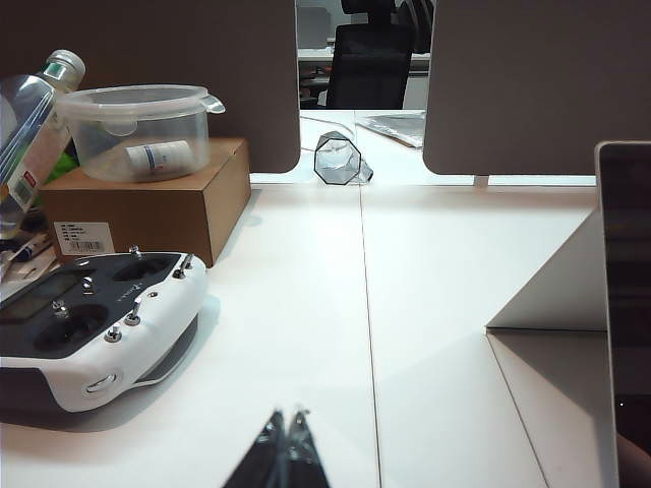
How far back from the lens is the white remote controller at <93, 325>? approximately 32.2 cm
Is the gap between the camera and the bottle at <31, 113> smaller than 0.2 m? no
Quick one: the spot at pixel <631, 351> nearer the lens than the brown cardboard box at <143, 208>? yes
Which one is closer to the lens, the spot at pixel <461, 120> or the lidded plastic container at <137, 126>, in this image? the lidded plastic container at <137, 126>
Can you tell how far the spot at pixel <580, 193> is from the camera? approximately 74.2 cm
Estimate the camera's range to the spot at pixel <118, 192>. approximately 48.8 cm
